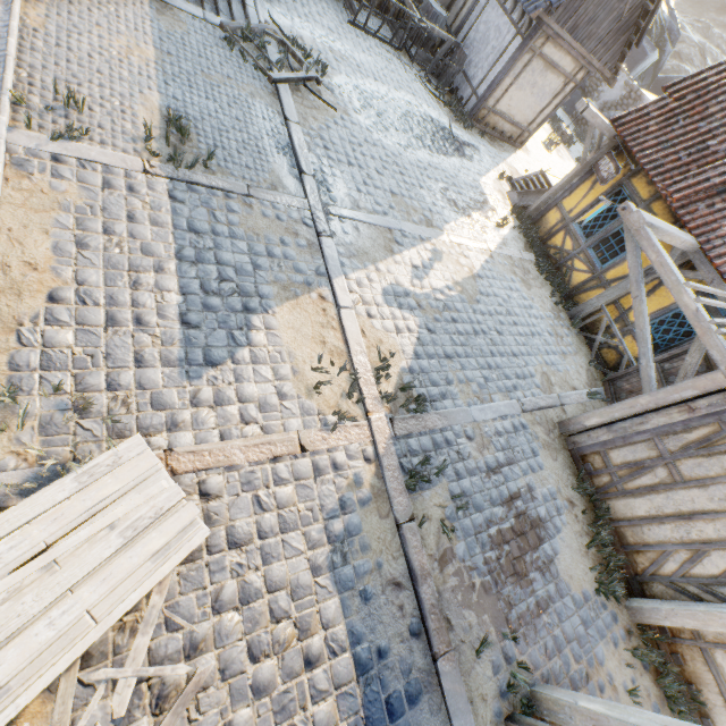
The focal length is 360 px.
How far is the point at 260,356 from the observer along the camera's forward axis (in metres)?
4.66

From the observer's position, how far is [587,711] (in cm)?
396

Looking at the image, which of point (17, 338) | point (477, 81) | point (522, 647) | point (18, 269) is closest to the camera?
point (17, 338)

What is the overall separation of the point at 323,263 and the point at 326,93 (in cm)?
520

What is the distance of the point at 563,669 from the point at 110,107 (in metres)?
10.1

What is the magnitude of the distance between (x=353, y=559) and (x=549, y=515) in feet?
12.4

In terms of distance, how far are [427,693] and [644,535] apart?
4.69m

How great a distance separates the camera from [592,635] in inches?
214

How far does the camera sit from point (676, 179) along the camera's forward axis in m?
7.77

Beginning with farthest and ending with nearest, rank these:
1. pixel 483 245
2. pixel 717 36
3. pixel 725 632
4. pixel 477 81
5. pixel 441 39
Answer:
pixel 717 36
pixel 441 39
pixel 477 81
pixel 483 245
pixel 725 632

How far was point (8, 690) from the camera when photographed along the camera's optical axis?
2441mm

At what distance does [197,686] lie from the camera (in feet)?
9.87

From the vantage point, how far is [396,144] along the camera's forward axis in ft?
29.7

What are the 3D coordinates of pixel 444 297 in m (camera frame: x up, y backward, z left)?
(1.30, -7.25, -1.62)

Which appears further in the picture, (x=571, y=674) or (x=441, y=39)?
(x=441, y=39)

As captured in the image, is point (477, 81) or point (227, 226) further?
point (477, 81)

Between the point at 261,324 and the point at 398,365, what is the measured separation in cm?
223

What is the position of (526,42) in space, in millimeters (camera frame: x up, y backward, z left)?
(9263, -10492, -4738)

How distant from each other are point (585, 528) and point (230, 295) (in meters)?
7.03

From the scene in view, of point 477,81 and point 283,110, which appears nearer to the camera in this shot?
point 283,110

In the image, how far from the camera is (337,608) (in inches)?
151

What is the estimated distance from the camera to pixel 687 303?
5.57 metres

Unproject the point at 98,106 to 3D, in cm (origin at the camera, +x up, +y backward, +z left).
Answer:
(361, -510, 372)
